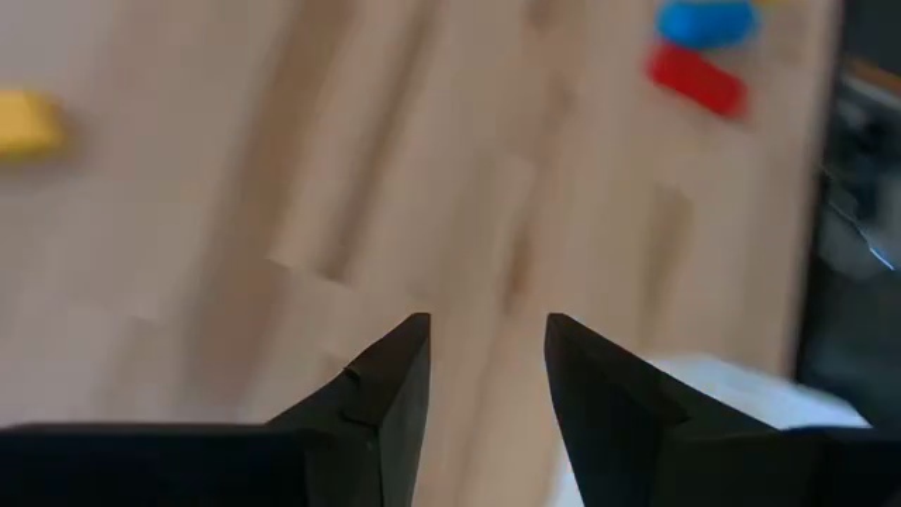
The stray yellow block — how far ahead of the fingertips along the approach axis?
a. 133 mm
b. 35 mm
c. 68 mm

a

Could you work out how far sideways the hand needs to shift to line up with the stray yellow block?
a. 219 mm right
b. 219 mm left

b

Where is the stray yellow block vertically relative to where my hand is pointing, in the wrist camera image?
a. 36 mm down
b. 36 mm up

b

